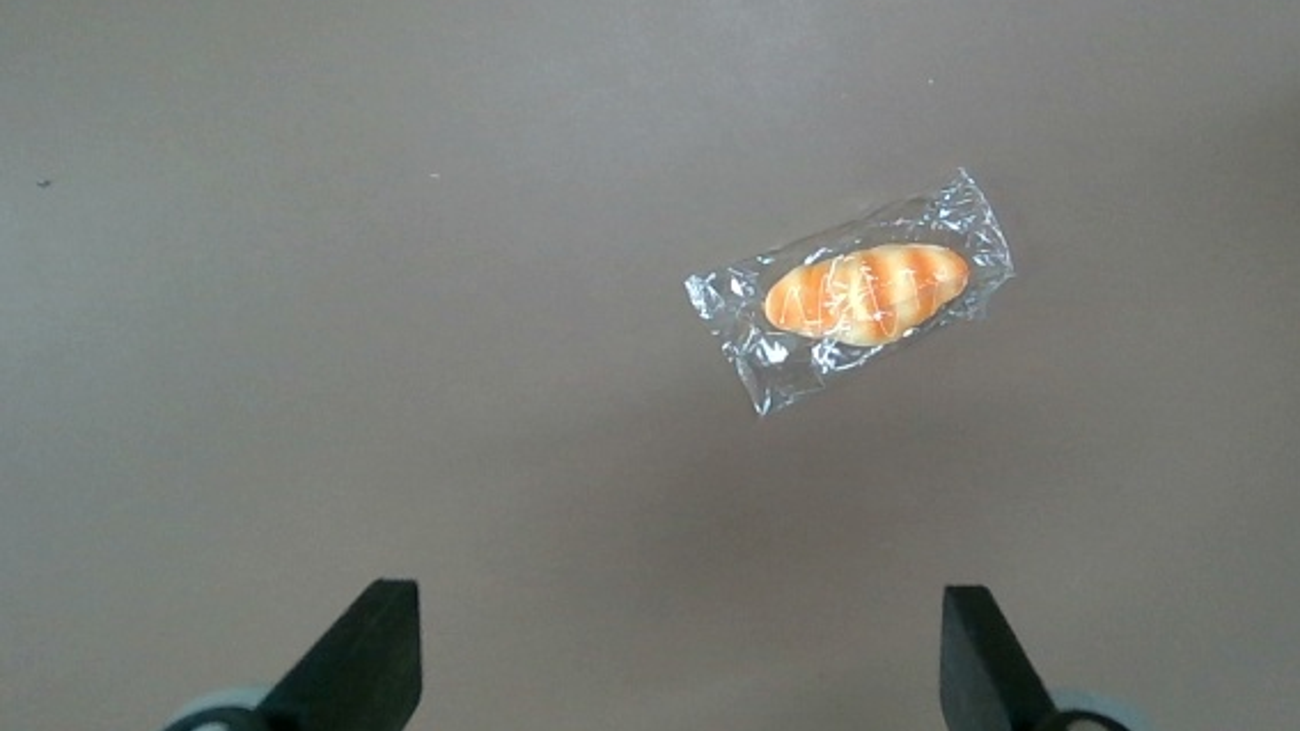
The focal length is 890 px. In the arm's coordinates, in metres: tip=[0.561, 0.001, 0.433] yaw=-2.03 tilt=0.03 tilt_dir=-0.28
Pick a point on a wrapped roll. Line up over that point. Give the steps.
Wrapped roll: at (856, 292)
Where the gripper would land: (722, 260)
Gap right in the image: about 0.087 m
Gap up in the image: about -0.021 m
Image right, in the arm's axes = (cos(yaw), sin(yaw)) = (cos(-2.03), sin(-2.03)) = (-0.443, -0.896)
Image up, in the arm's axes = (-sin(yaw), cos(yaw)) = (0.896, -0.443)
Move = gap right * image right + gap up * image up = 0.087 * (-0.443, -0.896) + (-0.021) * (0.896, -0.443) = (-0.057, -0.069) m
Target = tip + move = (0.561, 0.001) + (-0.057, -0.069) = (0.504, -0.068) m
Distance to move = sqrt((-0.057)^2 + (-0.069)^2) = 0.089 m
Lined up before the move (within 0.02 m)? 0.089 >= 0.02, so no
